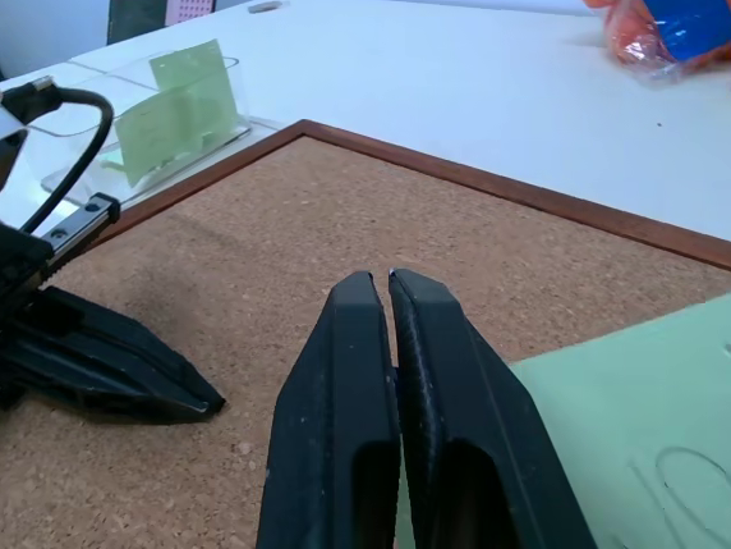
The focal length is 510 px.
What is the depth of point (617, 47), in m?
0.38
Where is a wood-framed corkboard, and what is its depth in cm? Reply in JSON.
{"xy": [228, 268], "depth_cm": 24.0}
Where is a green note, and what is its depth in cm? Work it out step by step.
Location: (191, 119)
Endpoints: (155, 59), (187, 154)
Apparent span = sqrt((187 - 155)**2 + (154 - 59)**2) = 100 px
True span ~ 6.4 cm
Depth = focal length * true span / apparent span = 510 * 6.4 / 100 = 32.6 cm
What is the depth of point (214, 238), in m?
0.26
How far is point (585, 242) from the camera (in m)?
0.23
